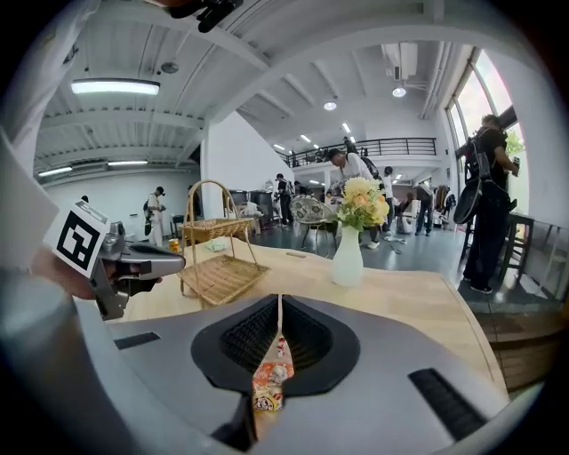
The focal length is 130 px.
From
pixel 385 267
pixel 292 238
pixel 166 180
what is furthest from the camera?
pixel 166 180

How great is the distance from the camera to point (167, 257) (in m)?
0.166

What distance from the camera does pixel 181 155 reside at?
9.516ft

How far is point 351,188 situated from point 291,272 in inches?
14.25

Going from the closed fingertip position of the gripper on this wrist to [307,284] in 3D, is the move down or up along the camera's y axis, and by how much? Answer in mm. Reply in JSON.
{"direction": "down", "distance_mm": 133}

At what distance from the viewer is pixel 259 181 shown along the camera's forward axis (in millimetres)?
3804

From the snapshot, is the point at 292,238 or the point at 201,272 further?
the point at 292,238

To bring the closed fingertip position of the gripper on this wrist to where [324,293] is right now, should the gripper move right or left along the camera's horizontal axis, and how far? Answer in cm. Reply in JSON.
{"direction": "right", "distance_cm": 13.3}

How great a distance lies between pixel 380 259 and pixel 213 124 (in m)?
3.404

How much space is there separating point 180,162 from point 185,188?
3.057 feet

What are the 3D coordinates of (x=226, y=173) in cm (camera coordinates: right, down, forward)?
(-122.1, -119.5, 268.6)

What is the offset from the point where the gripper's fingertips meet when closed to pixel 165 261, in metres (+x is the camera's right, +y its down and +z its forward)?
(-0.165, -0.004, 0.052)

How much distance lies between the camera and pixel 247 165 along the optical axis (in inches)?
131.58

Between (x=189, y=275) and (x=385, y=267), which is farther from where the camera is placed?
(x=385, y=267)

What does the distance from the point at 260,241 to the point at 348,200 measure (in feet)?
7.580

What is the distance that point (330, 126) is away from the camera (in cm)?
500.0

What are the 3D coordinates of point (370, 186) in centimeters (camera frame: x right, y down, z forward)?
(22.5, -10.9, 30.0)

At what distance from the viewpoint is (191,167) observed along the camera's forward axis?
12.613 feet

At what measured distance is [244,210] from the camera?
7.839 ft

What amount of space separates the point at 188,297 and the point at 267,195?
10.478 ft

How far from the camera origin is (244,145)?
10.454 feet

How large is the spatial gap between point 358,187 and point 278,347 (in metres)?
0.396

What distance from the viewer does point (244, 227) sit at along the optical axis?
1.240 ft

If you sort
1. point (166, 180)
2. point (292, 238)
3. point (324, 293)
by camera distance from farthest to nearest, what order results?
point (166, 180)
point (292, 238)
point (324, 293)

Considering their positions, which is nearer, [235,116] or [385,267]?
[385,267]

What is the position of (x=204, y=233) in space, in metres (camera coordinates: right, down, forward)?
(-0.177, 0.011, 0.280)

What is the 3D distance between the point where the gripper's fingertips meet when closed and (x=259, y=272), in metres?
0.364
